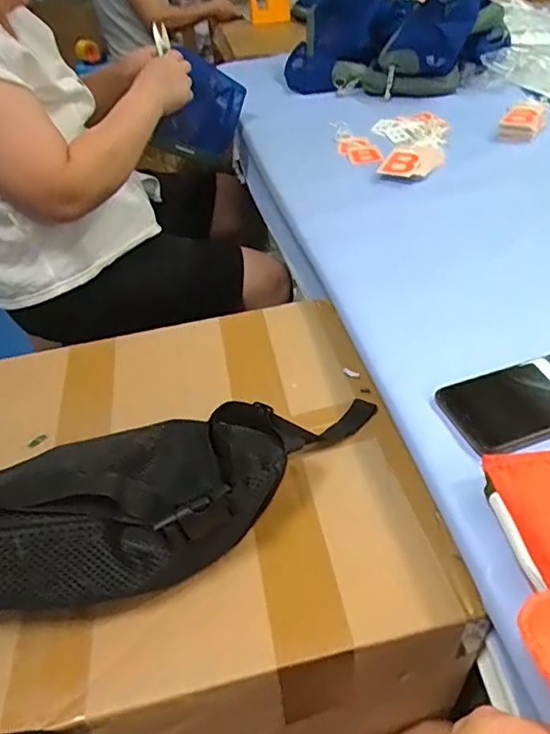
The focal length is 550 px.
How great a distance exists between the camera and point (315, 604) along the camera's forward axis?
409 mm

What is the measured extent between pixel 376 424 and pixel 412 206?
375mm

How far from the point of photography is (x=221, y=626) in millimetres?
400

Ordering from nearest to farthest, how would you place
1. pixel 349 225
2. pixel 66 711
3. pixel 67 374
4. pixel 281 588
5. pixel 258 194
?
1. pixel 66 711
2. pixel 281 588
3. pixel 67 374
4. pixel 349 225
5. pixel 258 194

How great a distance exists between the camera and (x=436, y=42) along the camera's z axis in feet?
3.581

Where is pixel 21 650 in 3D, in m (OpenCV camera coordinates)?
(-0.181, 0.202, 0.402)

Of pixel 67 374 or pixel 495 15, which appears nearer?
pixel 67 374

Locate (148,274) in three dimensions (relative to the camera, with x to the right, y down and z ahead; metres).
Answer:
(-0.240, -0.176, 1.053)

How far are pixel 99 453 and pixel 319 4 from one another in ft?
4.053

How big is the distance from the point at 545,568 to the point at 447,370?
22.3 centimetres

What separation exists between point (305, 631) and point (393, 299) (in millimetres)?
356

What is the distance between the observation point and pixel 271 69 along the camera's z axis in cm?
138.0

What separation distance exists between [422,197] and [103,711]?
0.701 meters

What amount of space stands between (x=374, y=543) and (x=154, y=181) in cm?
93.9

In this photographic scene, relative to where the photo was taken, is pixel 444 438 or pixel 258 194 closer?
pixel 444 438

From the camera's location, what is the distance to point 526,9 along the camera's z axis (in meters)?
1.388

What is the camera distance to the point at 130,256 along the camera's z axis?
1026mm

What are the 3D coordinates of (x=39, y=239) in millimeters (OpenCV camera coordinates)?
(-389, -212, 917)

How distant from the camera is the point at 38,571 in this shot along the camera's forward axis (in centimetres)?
37.6

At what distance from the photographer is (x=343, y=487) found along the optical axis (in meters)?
0.483

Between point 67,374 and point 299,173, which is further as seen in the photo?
point 299,173

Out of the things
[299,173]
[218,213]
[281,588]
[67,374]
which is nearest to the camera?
[281,588]

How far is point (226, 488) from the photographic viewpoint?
384 mm
